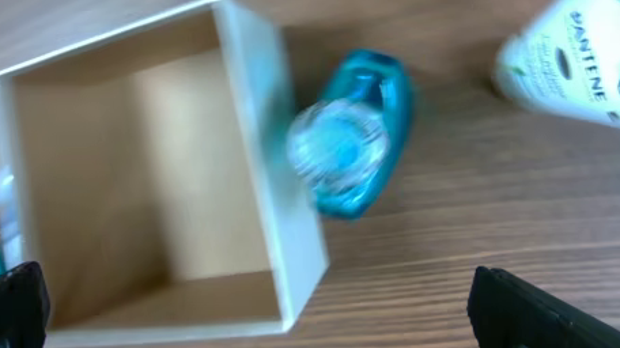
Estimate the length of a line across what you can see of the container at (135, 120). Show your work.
Actual size ≈ 18.7 cm
Edge pixels: (119, 30), (183, 338)
Size in the image = √((183 − 119)² + (338 − 30)²) = 315 px
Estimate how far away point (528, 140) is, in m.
0.286
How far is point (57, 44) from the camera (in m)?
0.407
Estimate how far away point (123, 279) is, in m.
0.379
